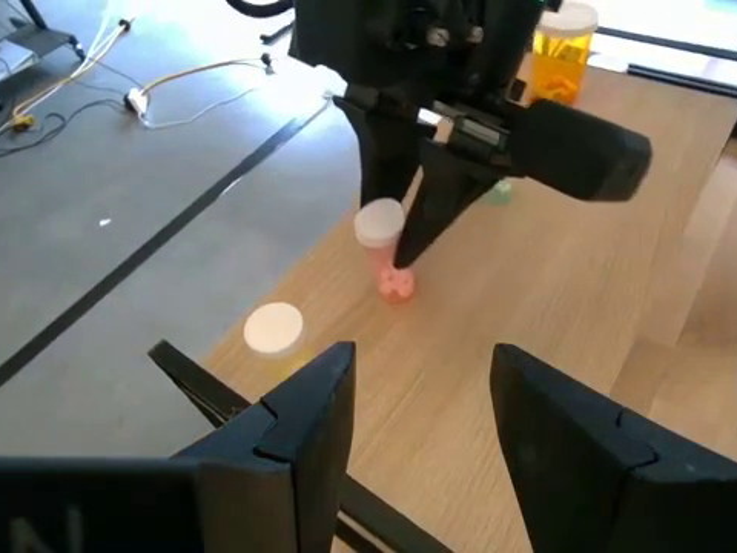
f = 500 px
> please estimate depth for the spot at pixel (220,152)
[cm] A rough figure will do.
225 cm
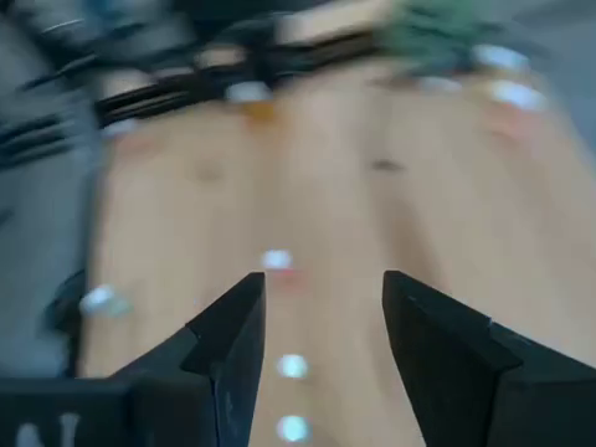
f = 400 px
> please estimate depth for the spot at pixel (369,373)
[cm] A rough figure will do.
52 cm
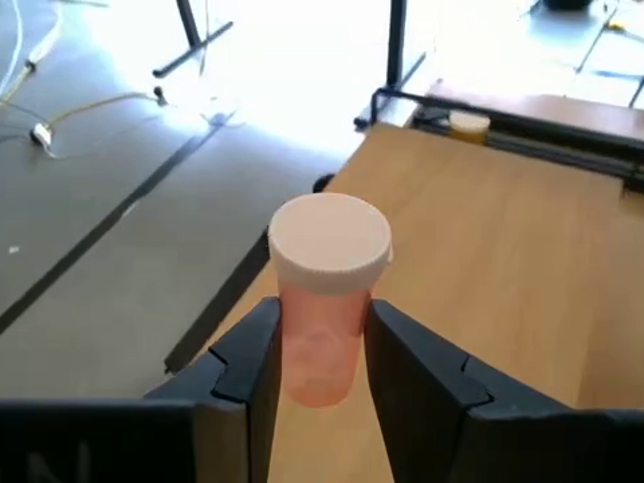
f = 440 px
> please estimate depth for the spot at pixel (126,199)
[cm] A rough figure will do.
182 cm
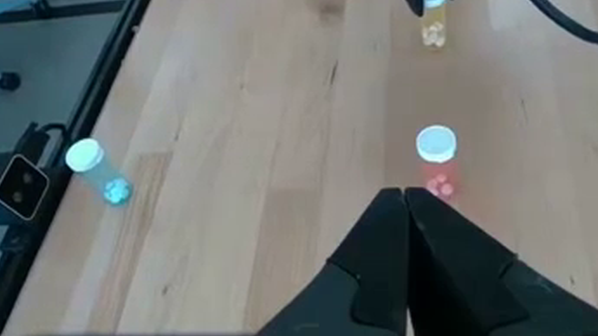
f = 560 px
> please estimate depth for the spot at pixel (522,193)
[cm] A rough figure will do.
40 cm
